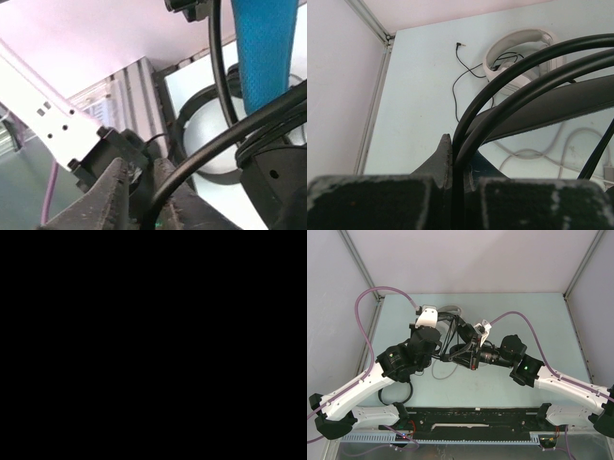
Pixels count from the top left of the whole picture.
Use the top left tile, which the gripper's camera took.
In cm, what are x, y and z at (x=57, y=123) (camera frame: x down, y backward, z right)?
(0.9, -42.7, -10.2)

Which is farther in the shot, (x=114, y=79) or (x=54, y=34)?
(x=114, y=79)

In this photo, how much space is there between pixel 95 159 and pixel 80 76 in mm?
378

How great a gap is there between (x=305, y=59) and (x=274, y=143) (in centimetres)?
42.5

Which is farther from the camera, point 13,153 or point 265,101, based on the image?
point 13,153

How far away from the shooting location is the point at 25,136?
0.804m

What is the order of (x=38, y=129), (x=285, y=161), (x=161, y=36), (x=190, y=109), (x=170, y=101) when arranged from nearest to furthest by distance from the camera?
(x=285, y=161) < (x=38, y=129) < (x=190, y=109) < (x=170, y=101) < (x=161, y=36)

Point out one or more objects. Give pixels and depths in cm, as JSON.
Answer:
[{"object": "blue-lined headband", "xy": [266, 15], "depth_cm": 19.2}]

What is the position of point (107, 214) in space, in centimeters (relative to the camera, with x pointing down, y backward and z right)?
(2.3, -9.2, -1.1)

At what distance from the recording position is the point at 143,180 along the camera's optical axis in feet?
1.628

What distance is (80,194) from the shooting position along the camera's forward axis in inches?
24.74

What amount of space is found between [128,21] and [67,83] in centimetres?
17.9

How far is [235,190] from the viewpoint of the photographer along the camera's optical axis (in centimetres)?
50.3

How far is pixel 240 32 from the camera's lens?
196 mm

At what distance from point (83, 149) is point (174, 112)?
0.832 ft

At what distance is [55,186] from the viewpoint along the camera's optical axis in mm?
667

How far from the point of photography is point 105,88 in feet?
2.523

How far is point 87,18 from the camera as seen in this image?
0.703 m
